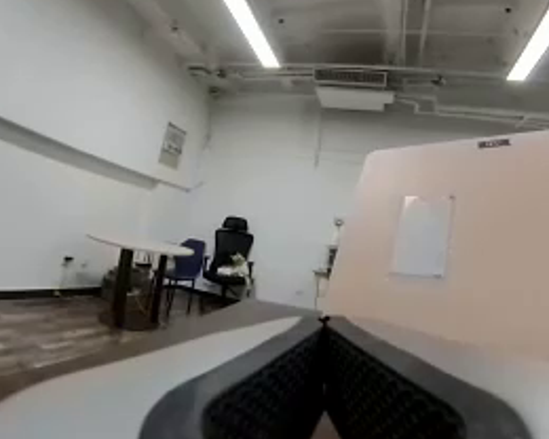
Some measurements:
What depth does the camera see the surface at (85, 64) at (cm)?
268.5 cm

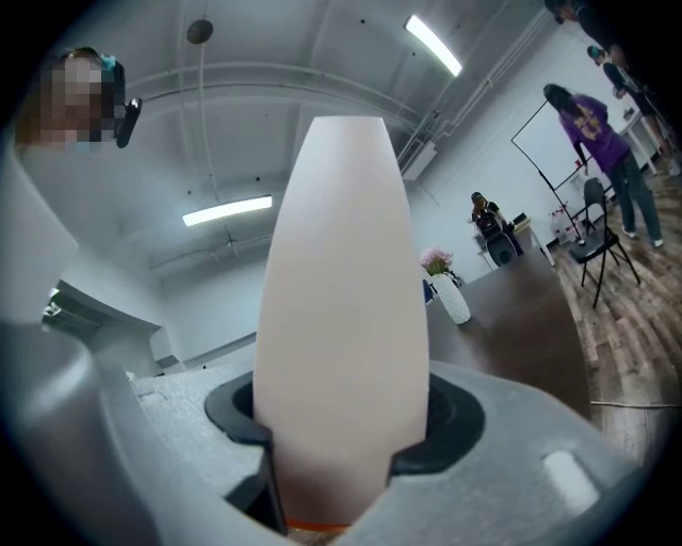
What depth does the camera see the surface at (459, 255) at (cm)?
311.3 cm

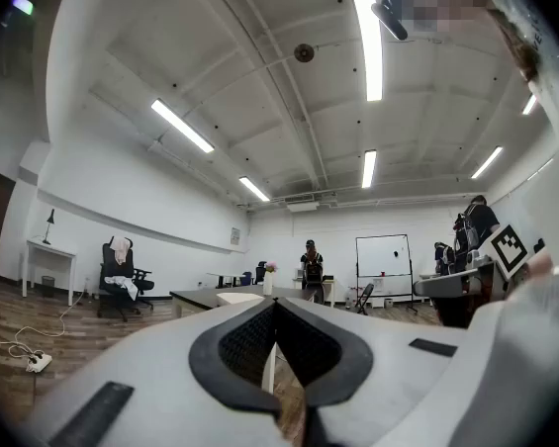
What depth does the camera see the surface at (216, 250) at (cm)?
421.1 cm

